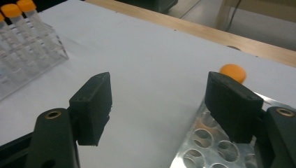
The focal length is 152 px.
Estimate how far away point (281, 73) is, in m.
0.30
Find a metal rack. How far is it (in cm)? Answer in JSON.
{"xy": [213, 147], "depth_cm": 13.9}
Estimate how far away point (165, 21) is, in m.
0.47
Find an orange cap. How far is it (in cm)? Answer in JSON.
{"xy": [233, 72], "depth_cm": 11.2}
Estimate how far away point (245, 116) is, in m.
0.07
